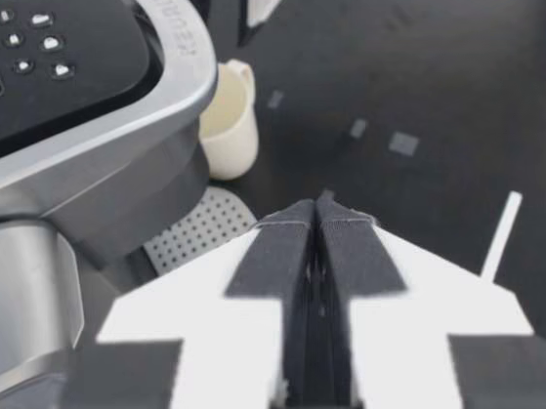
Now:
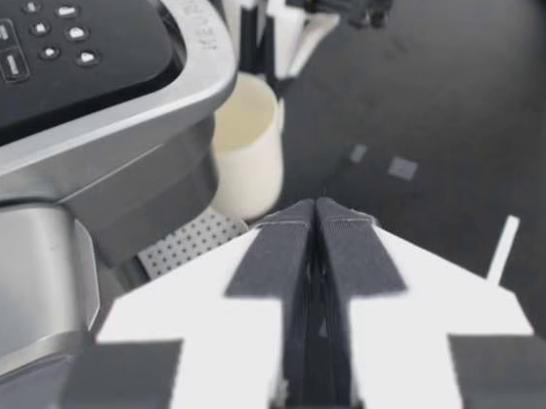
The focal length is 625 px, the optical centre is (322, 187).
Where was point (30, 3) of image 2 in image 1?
[3, 11]
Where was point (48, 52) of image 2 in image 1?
[22, 65]
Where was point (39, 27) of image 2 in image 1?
[13, 38]
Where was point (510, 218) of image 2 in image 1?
[512, 194]
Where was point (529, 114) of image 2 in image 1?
[534, 85]
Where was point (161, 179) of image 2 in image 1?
[147, 185]
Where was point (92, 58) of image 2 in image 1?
[67, 70]
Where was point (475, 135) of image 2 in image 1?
[477, 108]
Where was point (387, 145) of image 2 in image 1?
[387, 120]
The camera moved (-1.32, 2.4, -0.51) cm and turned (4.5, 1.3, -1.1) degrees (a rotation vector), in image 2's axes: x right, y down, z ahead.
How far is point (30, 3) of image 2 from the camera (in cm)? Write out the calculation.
Match in image 1: (3, 11)
Lens distortion: small
Corrected for the turn = (3, 11) rotated by (-4.5, -1.3, 1.1) degrees = (-6, 55)
Disparity in y = 55 - 3 = 52 px
Pixels from centre = 55 - 187 = -132 px
Depth = (focal length × move down - pixels from centre × move ahead) / disparity = (625 × 2.4 - (-132) × (-0.51)) / 52 = (1500 - 67.32) / 52 = 1432.68 / 52 = 27.6 cm
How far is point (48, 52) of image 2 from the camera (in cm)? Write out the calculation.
Match in image 1: (22, 65)
Lens distortion: small
Corrected for the turn = (22, 65) rotated by (-4.5, -1.3, 1.1) degrees = (10, 108)
Disparity in y = 108 - 52 = 56 px
Pixels from centre = 108 - 187 = -79 px
Depth = (focal length × move down - pixels from centre × move ahead) / disparity = (625 × 2.4 - (-79) × (-0.51)) / 56 = (1500 - 40.29) / 56 = 1459.71 / 56 = 26.1 cm
